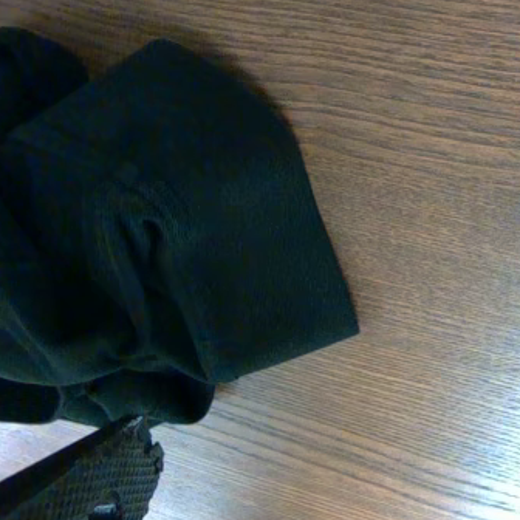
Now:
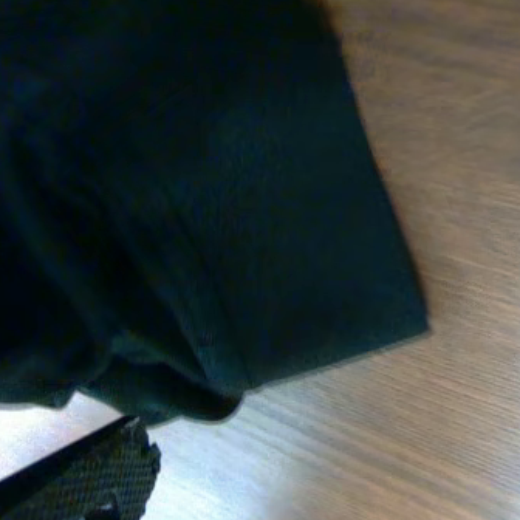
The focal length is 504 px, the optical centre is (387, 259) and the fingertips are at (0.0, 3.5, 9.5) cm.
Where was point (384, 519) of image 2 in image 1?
[324, 497]
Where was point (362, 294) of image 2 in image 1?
[308, 307]
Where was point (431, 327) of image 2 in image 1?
[359, 329]
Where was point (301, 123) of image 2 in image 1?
[270, 191]
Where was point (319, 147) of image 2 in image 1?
[282, 208]
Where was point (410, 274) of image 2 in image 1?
[344, 292]
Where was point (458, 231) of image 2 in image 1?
[375, 261]
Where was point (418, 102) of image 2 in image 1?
[349, 180]
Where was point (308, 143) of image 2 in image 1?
[275, 204]
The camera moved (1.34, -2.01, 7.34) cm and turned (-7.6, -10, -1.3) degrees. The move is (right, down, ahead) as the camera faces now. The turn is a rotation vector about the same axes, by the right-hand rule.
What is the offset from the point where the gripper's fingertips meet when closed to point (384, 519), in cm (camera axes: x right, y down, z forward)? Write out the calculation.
Match in image 1: (324, 497)
Lens distortion: small
With the camera's turn undone = (324, 497) rotated by (7.6, 10, 1.3) degrees = (409, 418)
Disparity in y = 418 - 519 = -101 px
Pixels from centre = 418 - 259 = 159 px
Depth = (focal length * move down - pixels from centre * move ahead) / disparity = (504 * (-2.01) - 159 * 7.34) / (-101) = (-1013.04 - 1167.06) / (-101) = -2180.1 / (-101) = 21.6 cm
Right of the camera = (x - centre x) * depth / focal length = (384 - 387) * 21.6 / 504 = -0.1 cm
Down from the camera = (y - centre y) * depth / focal length = (519 - 259) * 21.6 / 504 = 11.1 cm
From the fingertips = (right, down, depth) - fingertips = (-0.1, 11.1, 21.6) - (0.0, 3.5, 9.5) = (-0.1, 7.6, 12.1) cm
Is that point where the fingertips would close? no
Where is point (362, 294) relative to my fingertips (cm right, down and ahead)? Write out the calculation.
Match in image 1: (308, 307)
Lens distortion: small
With the camera's turn undone = (308, 307) rotated by (7.6, 10, 1.3) degrees = (397, 239)
Disparity in y = 239 - 294 = -55 px
Pixels from centre = 239 - 259 = -20 px
Depth = (focal length * move down - pixels from centre * move ahead) / disparity = (504 * (-2.01) - (-20) * 7.34) / (-55) = (-1013.04 - (-146.8)) / (-55) = -866.24 / (-55) = 15.7 cm
Right of the camera = (x - centre x) * depth / focal length = (362 - 387) * 15.7 / 504 = -0.8 cm
Down from the camera = (y - centre y) * depth / focal length = (294 - 259) * 15.7 / 504 = 1.1 cm
From the fingertips = (right, down, depth) - fingertips = (-0.8, 1.1, 15.7) - (0.0, 3.5, 9.5) = (-0.8, -2.4, 6.2) cm
Is that point where the fingertips would close? no
